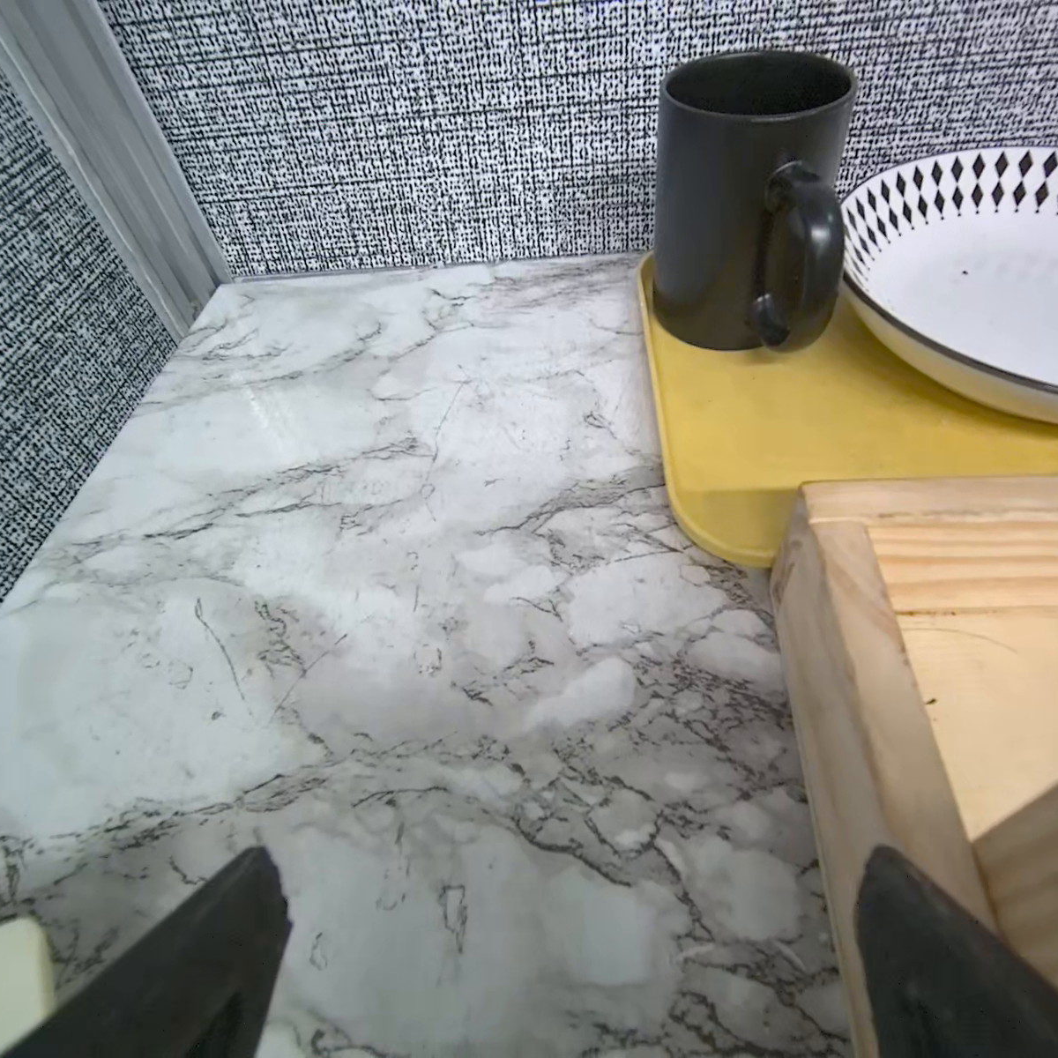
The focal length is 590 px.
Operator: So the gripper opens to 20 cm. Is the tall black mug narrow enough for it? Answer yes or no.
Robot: Yes.
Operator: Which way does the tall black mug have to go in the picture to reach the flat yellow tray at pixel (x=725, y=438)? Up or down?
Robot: Down.
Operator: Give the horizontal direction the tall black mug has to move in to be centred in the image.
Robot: Left.
